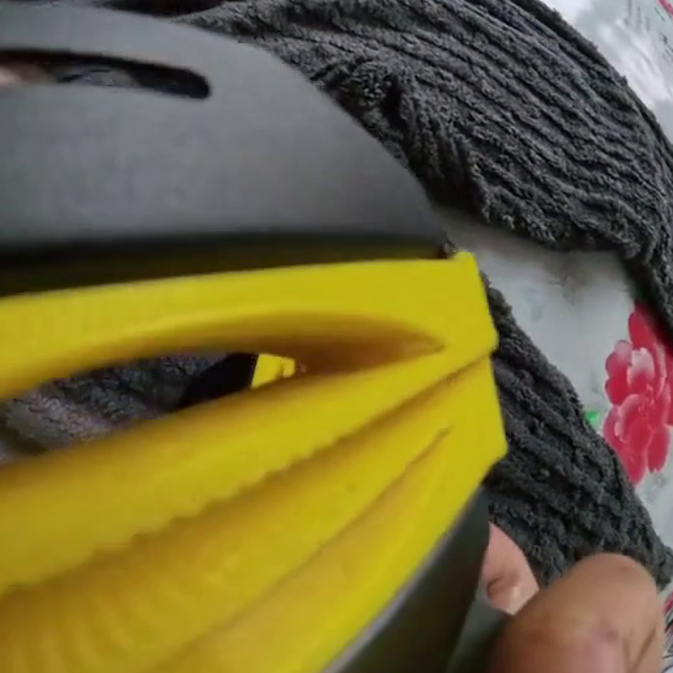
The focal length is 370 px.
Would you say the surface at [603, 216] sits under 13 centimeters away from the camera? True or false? False.
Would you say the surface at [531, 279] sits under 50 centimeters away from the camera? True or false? True.
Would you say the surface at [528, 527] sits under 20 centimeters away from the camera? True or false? False.
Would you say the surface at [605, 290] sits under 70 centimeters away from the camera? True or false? True.
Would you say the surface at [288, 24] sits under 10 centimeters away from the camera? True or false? False.
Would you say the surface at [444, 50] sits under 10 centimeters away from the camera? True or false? False.
